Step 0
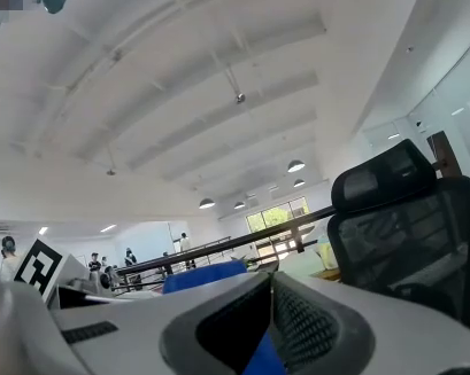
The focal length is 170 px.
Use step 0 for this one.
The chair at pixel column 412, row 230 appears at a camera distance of 0.32 metres.
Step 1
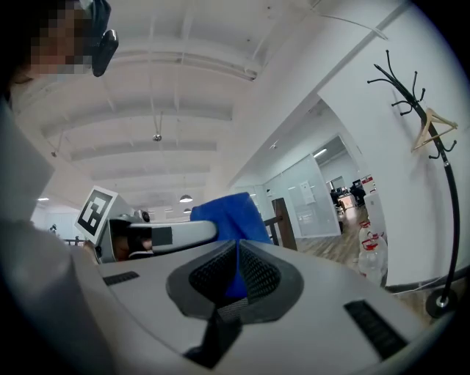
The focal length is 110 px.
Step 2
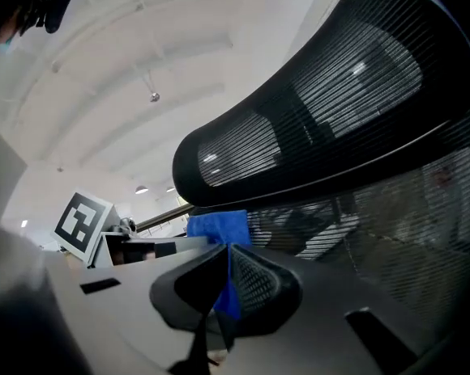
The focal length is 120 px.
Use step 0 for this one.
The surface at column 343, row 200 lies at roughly 0.53 metres from the camera.
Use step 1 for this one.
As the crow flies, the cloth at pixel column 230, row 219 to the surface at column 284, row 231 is 1.67 metres.
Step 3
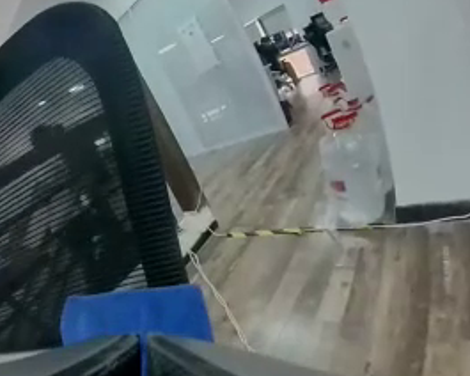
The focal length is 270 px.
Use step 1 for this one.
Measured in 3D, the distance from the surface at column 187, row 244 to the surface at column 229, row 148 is 2.97 metres.
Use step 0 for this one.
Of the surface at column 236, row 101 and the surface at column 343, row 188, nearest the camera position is the surface at column 343, row 188.
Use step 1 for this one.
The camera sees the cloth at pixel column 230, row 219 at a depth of 0.14 metres.
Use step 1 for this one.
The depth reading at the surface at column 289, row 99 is 1.12 metres.
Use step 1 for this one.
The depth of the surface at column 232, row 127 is 2.61 metres.
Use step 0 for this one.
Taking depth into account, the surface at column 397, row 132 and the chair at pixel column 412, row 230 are 4.38 metres apart.
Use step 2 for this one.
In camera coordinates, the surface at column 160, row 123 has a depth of 3.08 metres.
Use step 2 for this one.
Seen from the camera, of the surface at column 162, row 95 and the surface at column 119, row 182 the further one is the surface at column 119, row 182.
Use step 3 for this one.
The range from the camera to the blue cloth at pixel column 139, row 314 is 0.14 metres.
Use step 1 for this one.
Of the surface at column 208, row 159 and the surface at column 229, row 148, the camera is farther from the surface at column 208, row 159.
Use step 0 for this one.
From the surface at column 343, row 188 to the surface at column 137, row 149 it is 4.74 metres.
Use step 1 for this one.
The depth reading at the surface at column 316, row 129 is 2.43 metres.
